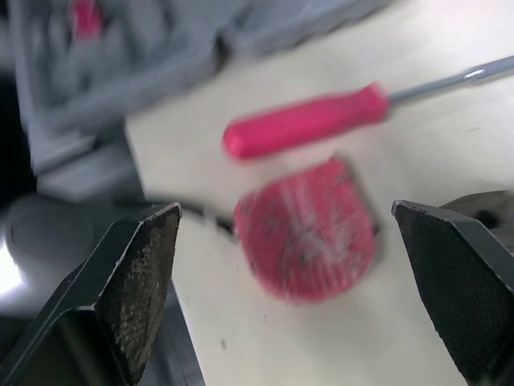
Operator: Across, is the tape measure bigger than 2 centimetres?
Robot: yes
